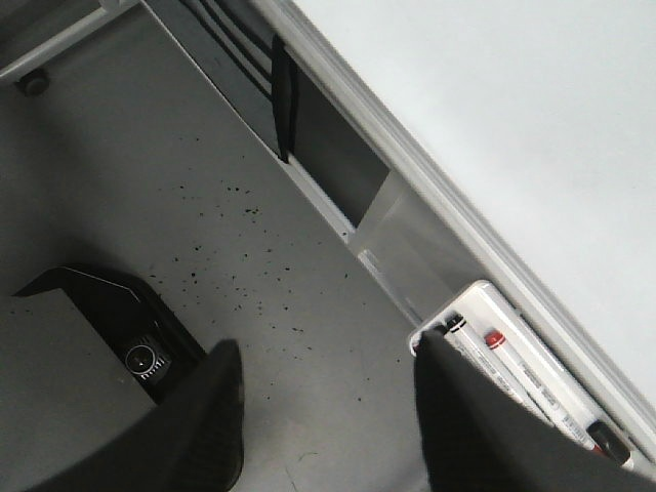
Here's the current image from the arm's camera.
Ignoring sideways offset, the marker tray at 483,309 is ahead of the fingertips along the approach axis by 258 mm.
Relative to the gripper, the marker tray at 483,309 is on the right.
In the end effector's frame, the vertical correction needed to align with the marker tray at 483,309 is 127 mm down.
